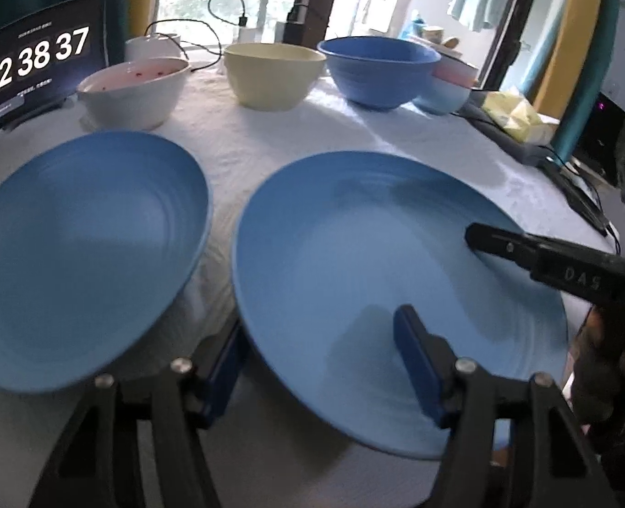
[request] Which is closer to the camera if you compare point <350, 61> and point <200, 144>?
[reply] Point <200, 144> is closer.
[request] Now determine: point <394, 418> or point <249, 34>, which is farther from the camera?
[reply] Point <249, 34> is deeper.
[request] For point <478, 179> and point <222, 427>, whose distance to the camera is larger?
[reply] I think point <478, 179>.
